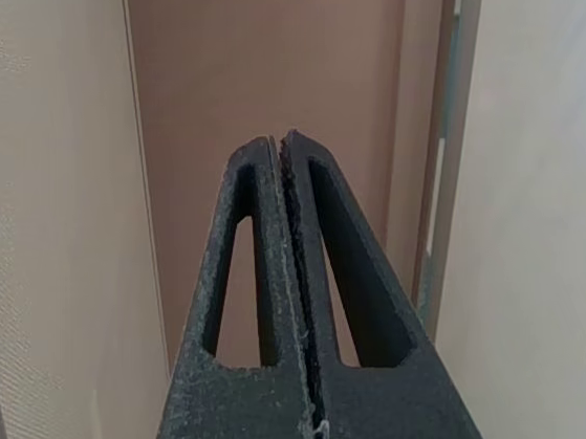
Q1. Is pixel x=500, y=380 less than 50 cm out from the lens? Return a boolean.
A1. false

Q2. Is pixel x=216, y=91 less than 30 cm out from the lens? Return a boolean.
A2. false

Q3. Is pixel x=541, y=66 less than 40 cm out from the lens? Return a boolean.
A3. false

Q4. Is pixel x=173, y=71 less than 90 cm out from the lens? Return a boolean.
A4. true

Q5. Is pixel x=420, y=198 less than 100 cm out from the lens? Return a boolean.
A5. true

